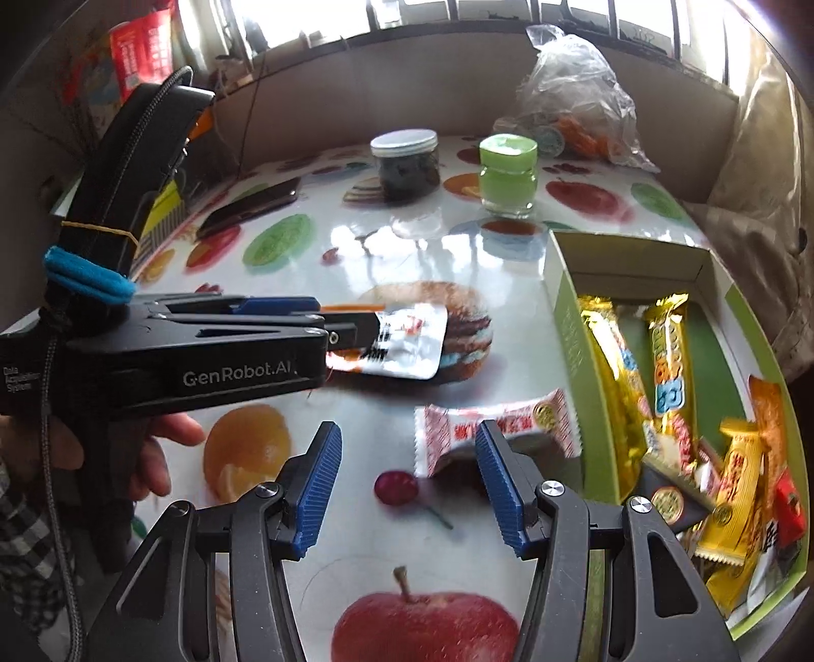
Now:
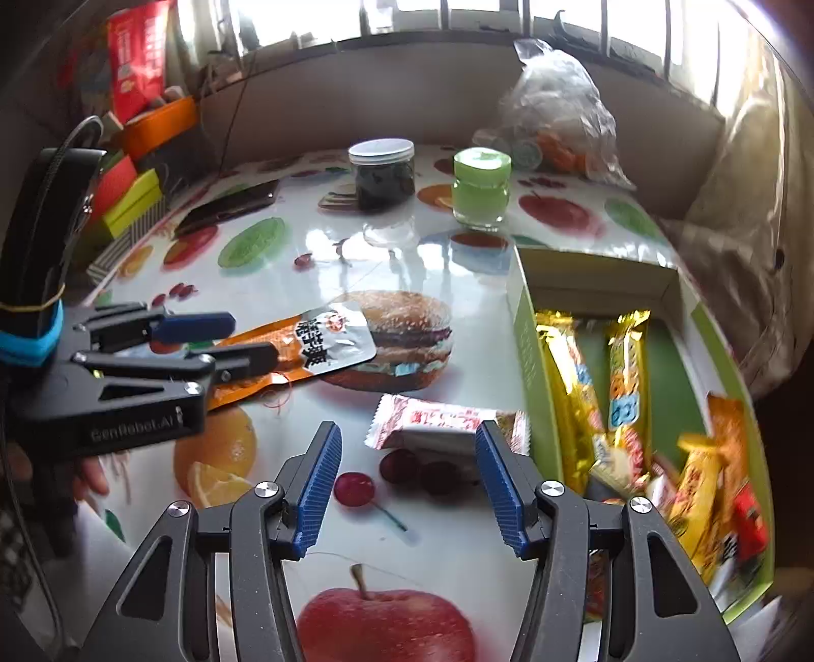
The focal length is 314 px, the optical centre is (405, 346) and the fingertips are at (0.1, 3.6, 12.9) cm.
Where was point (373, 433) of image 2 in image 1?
[418, 429]
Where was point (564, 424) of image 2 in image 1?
[614, 411]
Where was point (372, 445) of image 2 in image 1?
[417, 441]
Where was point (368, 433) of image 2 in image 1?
[413, 428]
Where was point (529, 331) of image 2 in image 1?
[573, 316]
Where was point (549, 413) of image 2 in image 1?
[600, 400]
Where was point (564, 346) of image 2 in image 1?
[608, 330]
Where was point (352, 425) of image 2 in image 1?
[396, 421]
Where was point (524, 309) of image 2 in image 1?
[565, 295]
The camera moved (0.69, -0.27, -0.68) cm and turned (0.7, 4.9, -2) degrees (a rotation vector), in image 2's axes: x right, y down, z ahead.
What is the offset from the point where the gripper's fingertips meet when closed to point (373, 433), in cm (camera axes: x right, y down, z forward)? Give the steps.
Match in image 1: (418, 429)
Lens distortion: too large to triangulate
Estimated depth ≈ 14.1 cm
Right of the camera = (x − centre x) × depth / focal length = (373 − 405) × 14.1 / 314 = -1.4 cm
Down from the camera = (y − centre y) × depth / focal length = (433 − 346) × 14.1 / 314 = 3.9 cm
From the fingertips = (right, down, depth) − fingertips = (-1.4, 3.9, 14.1) − (0.1, 3.6, 12.9) = (-1.5, 0.3, 1.2) cm
Is that point where the fingertips would close? maybe
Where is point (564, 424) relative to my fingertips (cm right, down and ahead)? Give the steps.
Match in image 1: (614, 411)
Lens distortion: too large to triangulate
Estimated depth ≈ 12.0 cm
Right of the camera ≈ 6.9 cm
Down from the camera ≈ 3.3 cm
From the fingertips = (right, down, depth) − fingertips = (6.9, 3.3, 12.0) − (0.1, 3.6, 12.9) = (6.8, -0.3, -0.9) cm
Is that point where the fingertips would close? no
